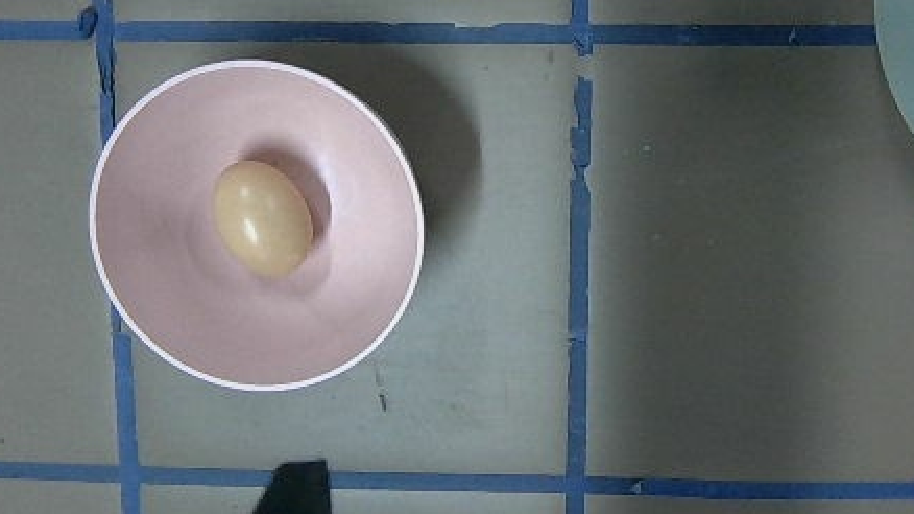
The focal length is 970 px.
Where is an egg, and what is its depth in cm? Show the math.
Location: (261, 216)
Endpoints: (221, 176), (303, 259)
Size in pixels = √((303 − 221)² + (259 − 176)²) = 117 px
True size ≈ 5.5 cm
Depth = focal length × true size ÷ size in pixels = 970 × 5.5 ÷ 117 = 45.6 cm
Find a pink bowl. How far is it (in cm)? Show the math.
Location: (234, 329)
Endpoints: (90, 225), (422, 225)
Size in pixels = 422 − 90 = 332 px
True size ≈ 14.6 cm
Depth = focal length × true size ÷ size in pixels = 970 × 14.6 ÷ 332 = 42.7 cm
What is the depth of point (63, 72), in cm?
48.7
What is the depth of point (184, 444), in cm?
51.5
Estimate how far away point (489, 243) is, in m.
0.493
